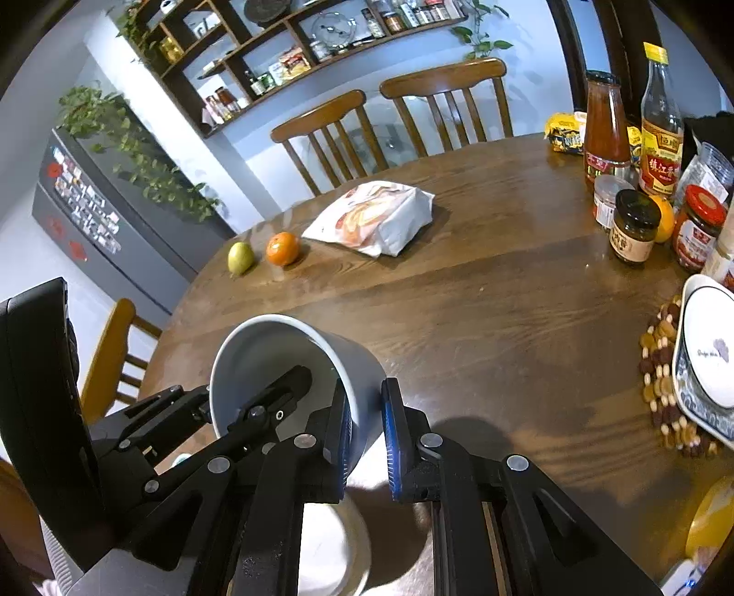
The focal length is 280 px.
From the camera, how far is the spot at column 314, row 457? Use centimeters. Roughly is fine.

approx. 7 cm

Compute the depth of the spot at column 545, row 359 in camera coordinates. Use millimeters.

approx. 216 mm

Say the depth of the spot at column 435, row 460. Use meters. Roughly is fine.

approx. 0.07 m

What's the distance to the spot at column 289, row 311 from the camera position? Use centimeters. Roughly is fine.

approx. 41 cm

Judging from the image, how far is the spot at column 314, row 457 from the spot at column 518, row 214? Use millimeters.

approx. 380 mm

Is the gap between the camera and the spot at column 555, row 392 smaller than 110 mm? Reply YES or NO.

NO

